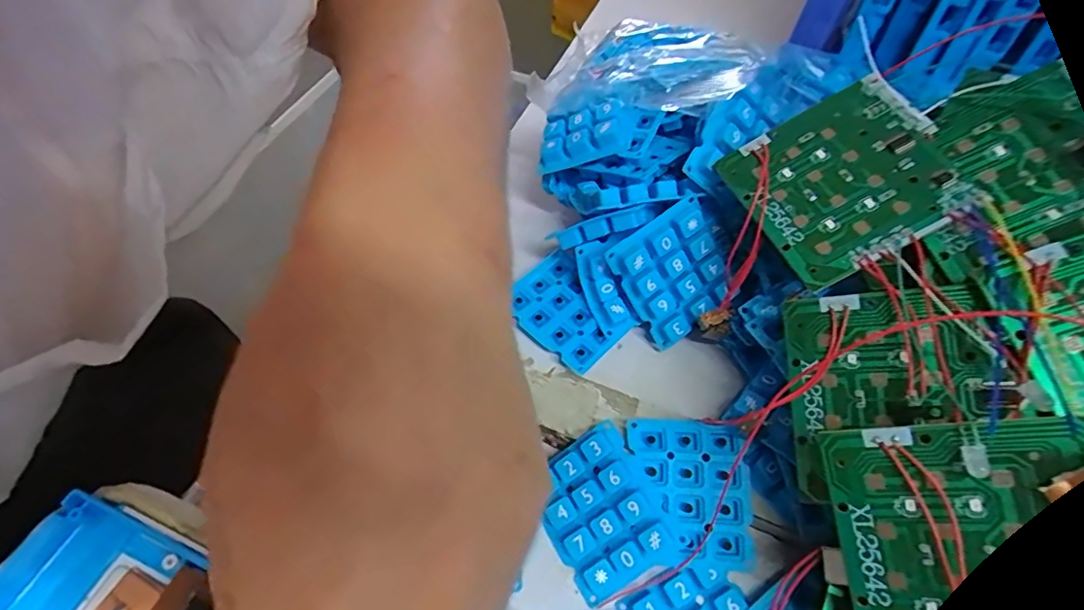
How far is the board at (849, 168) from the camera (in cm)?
21.7
